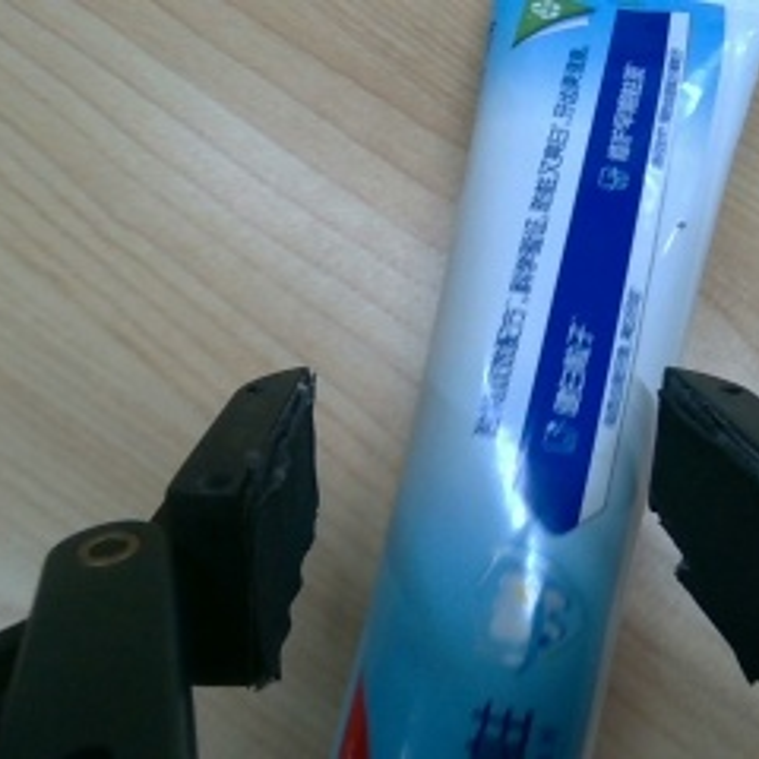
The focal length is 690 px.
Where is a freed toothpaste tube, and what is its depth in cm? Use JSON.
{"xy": [621, 80], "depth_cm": 12.1}
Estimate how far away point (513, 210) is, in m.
0.118
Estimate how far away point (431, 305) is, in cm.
14.2
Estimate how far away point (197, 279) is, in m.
0.147
